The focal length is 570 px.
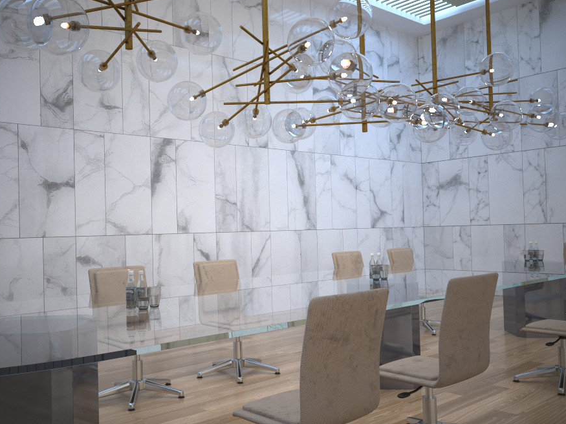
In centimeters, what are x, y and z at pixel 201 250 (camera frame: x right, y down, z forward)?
(-111, 52, 777)

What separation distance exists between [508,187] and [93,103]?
7.04 m

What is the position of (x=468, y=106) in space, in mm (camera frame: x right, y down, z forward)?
(1777, -1007, 5546)

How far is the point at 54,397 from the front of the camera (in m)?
2.60

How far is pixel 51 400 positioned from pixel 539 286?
543 centimetres

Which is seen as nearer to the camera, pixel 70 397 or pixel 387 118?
pixel 70 397

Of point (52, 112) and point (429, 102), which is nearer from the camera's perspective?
point (429, 102)

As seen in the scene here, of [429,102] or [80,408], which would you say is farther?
[429,102]

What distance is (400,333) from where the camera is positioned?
4.47 metres

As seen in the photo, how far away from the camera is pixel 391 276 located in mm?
4925

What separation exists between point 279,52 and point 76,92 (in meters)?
3.41

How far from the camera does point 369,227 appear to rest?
402 inches

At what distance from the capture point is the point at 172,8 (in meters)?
7.63

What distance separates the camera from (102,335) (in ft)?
7.95

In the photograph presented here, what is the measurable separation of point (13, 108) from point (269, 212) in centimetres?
383

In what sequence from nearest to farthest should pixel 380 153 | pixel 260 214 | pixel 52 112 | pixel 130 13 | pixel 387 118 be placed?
1. pixel 130 13
2. pixel 387 118
3. pixel 52 112
4. pixel 260 214
5. pixel 380 153

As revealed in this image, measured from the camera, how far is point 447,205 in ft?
35.9

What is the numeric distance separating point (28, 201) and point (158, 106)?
209 cm

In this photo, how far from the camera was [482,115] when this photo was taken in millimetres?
10417

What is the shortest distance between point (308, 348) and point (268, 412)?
17.7 inches

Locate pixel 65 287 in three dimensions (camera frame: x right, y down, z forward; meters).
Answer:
(-2.49, 0.86, 6.50)

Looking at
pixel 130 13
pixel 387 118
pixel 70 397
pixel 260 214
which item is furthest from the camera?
pixel 260 214

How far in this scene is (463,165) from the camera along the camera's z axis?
10.7m
